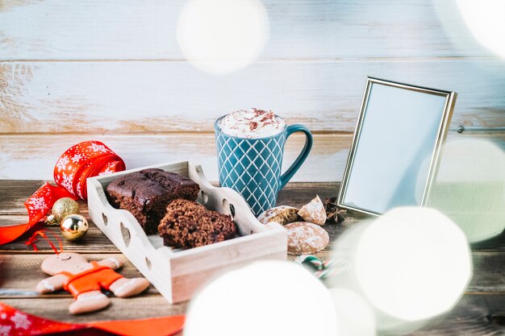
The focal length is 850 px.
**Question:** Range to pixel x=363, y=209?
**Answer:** 1.015 m.

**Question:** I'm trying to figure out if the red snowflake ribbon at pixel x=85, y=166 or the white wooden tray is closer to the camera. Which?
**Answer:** The white wooden tray.

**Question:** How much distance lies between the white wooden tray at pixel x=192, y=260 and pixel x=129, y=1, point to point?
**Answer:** 0.407 m.

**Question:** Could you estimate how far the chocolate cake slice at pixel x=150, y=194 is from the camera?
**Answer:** 0.945 m.

